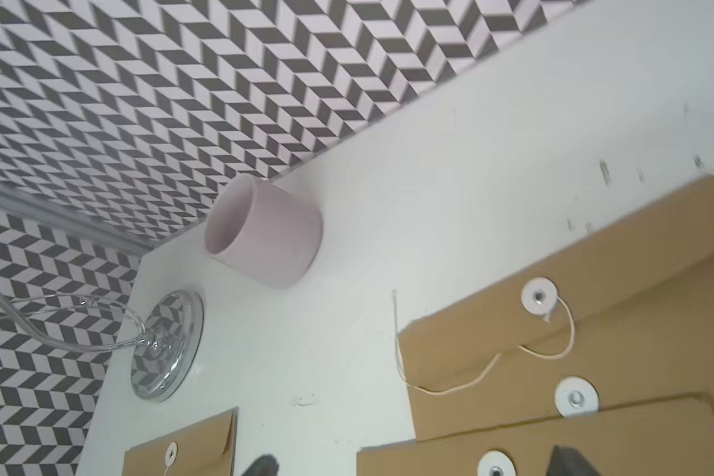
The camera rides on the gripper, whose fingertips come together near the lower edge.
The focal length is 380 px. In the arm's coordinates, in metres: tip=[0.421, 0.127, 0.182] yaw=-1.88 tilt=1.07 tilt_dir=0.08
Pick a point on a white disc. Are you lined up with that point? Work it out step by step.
White disc: pixel (497, 475)
Going straight down, the gripper lands at: (564, 468)
Error right in the picture ≈ -0.040 m
Error up in the picture ≈ -0.003 m
Picture right, in the arm's axes = (cos(yaw), sin(yaw)) = (cos(-1.88), sin(-1.88)) = (-0.304, -0.953)
Picture up, in the arm's axes = (-sin(yaw), cos(yaw)) = (0.953, -0.304)
Move = error right × picture right + error up × picture up = -0.040 × (-0.304, -0.953) + (-0.003) × (0.953, -0.304) = (0.009, 0.039) m
New position = tip + move = (0.421, 0.127) + (0.009, 0.039) = (0.430, 0.166) m
Length of the move = √(0.009² + 0.039²) = 0.040 m
Lined up (within 0.02 m)? 0.040 ≥ 0.02, so no
